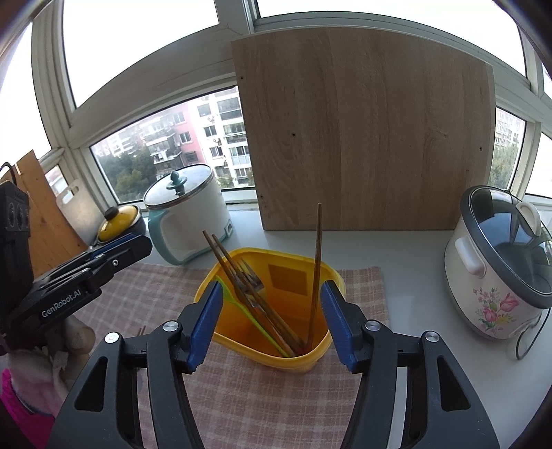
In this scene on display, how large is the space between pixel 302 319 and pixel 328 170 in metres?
0.267

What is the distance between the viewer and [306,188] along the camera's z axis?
0.409m

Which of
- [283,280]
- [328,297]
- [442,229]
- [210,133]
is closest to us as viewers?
[328,297]

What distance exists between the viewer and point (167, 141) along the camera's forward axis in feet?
1.716

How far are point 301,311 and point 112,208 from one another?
0.555m

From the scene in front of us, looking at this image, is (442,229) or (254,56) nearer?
(254,56)

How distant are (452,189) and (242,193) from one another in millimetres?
538

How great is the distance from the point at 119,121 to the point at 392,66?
2.172ft

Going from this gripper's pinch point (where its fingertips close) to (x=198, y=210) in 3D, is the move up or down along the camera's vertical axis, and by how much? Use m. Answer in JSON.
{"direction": "up", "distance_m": 0.073}

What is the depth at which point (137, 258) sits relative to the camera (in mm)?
152

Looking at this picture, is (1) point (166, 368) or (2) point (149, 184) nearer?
(1) point (166, 368)

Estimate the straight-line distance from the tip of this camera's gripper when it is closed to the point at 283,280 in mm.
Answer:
139

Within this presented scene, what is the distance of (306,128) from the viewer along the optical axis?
1.126 ft

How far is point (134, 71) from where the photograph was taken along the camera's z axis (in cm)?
32.1

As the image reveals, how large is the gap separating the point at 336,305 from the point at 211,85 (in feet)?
1.539

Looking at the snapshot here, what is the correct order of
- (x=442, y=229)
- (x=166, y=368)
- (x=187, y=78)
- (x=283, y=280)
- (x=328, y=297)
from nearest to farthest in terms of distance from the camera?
(x=166, y=368), (x=328, y=297), (x=283, y=280), (x=187, y=78), (x=442, y=229)

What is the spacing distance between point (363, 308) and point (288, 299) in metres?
0.126

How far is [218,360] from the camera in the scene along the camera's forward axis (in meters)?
0.275

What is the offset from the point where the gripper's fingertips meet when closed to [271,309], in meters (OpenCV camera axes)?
(-0.002, 0.059, 0.113)

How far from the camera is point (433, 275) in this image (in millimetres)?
310

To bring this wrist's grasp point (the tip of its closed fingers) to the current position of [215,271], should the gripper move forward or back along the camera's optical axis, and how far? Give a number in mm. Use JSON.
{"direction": "forward", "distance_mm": 105}

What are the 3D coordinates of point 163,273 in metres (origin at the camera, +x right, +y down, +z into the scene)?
(-0.246, 0.100, 0.429)

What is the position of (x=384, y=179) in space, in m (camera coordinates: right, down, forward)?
(0.216, -0.096, 0.362)

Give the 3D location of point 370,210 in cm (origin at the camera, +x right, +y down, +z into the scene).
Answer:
(20.3, -4.0, 40.4)

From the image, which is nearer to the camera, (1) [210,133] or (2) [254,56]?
(2) [254,56]

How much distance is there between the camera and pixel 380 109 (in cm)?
29.1

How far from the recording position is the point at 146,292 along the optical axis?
394mm
